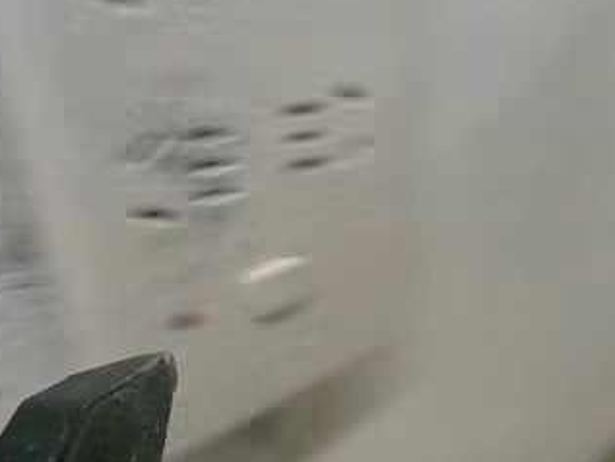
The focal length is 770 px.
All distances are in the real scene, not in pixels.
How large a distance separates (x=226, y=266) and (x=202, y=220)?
0.046 ft

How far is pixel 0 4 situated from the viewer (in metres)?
0.135

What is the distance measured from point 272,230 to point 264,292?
0.054 ft

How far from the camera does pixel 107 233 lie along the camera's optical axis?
16.1 centimetres

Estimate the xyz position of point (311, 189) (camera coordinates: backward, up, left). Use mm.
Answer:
(-194, 10, -1)

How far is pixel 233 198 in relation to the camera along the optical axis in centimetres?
18.0

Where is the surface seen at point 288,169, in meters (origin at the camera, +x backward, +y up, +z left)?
(-0.188, 0.014, 0.004)

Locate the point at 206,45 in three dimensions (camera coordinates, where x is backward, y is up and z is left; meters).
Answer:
(-0.163, 0.037, 0.020)

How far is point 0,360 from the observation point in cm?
17.8

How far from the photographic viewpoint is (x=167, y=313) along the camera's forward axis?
0.583 feet

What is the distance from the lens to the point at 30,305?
179 mm

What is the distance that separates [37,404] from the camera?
0.080 meters

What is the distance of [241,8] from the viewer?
166 mm

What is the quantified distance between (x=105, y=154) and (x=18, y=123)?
0.017m

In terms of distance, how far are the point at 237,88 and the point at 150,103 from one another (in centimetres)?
2.1

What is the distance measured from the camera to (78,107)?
14.9 centimetres
